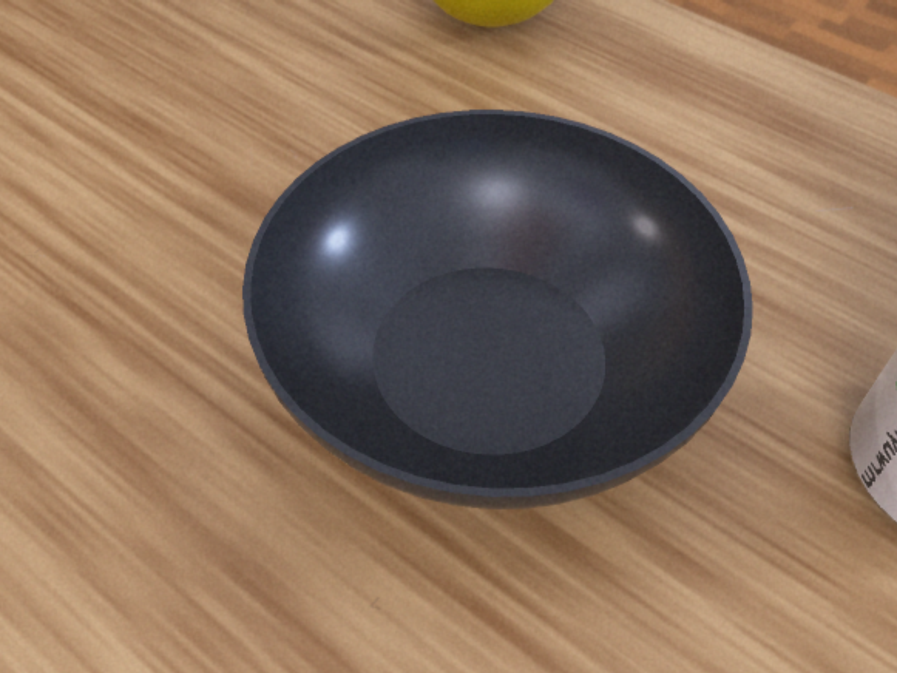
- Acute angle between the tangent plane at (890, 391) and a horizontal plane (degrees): 90
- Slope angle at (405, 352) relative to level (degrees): 0
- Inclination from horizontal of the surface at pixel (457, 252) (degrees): 32
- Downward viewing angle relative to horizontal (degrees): 52
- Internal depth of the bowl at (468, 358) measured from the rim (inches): 1.3
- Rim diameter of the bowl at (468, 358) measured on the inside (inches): 4.7
